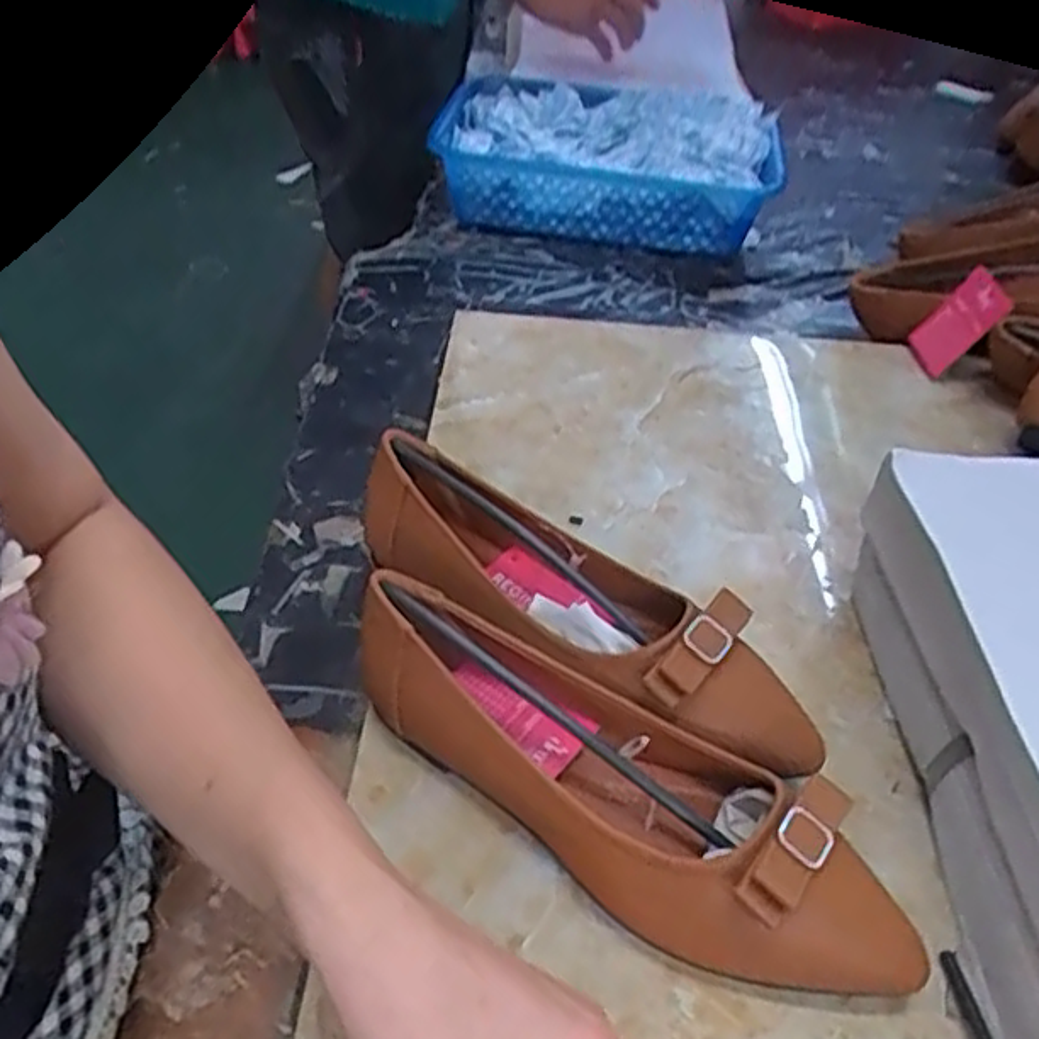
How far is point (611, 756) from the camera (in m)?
0.378
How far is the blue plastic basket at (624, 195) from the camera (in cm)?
94.8
